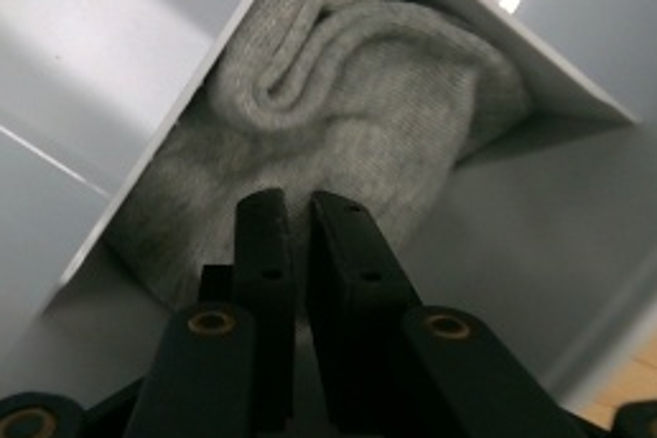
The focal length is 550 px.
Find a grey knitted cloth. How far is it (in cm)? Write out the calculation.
Pixel: (357, 92)
Endpoints: (159, 297), (432, 11)
Size in pixels = √((432 - 159)² + (297 - 11)²) = 395 px
True size ≈ 6.9 cm
Distance from the camera = focal length × true size / size in pixels = 550 × 6.9 / 395 = 9.6 cm
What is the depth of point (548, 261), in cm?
8.6
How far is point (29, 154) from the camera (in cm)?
12.9
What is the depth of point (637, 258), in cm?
7.2
